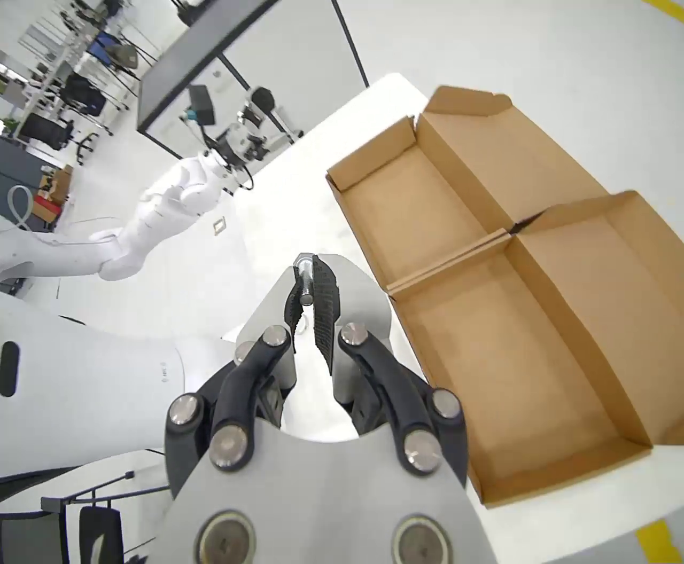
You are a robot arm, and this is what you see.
Tell me whether pixel (321, 410) is closer to the camera than pixel (207, 61).
A: Yes
B: No
Answer: A: Yes
I'd like the distance from the camera to pixel (86, 474).
A: 1824 mm
B: 3993 mm
Answer: A: 1824 mm
Depth of pixel (597, 246) from the viewer?
A: 384 mm
B: 234 mm
Answer: A: 384 mm
What's the depth of pixel (110, 341) in this frame?
A: 234 mm
B: 830 mm
C: 441 mm
Answer: C: 441 mm
